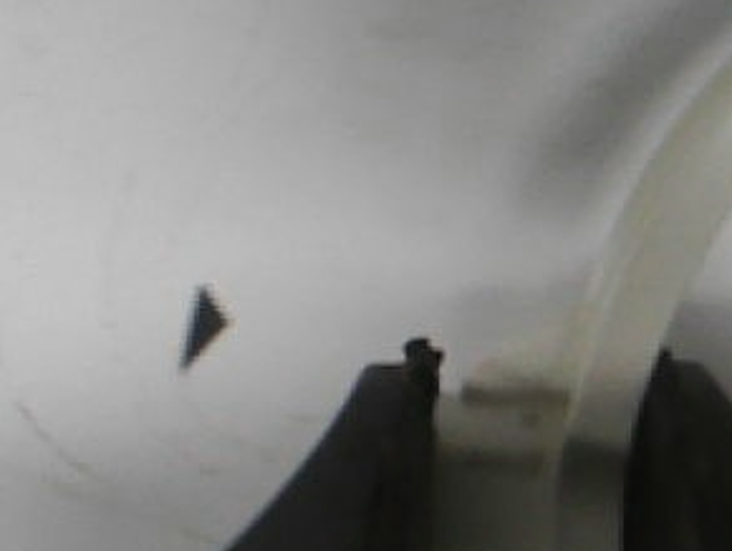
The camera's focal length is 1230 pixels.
the spot at column 632, row 137 camera range: 15 cm
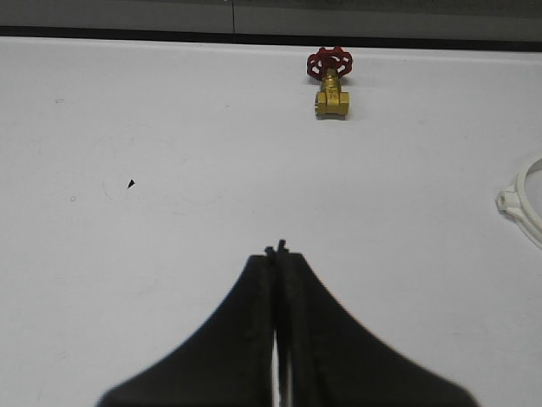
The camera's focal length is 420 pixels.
the spot at column 412, row 309 camera range: 34 cm
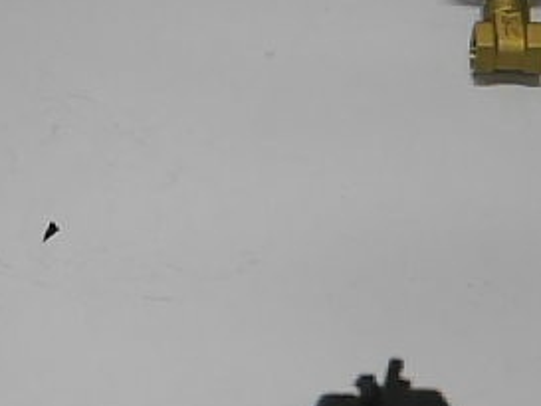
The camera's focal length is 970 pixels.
the spot at column 4, row 325 camera range: 39 cm
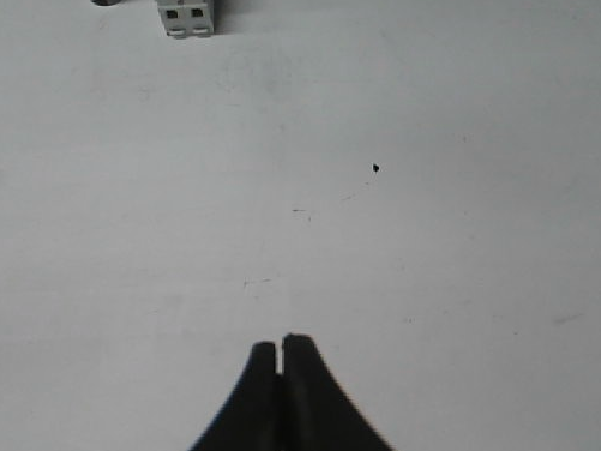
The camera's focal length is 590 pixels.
the spot at column 458, row 284 camera range: 34 cm
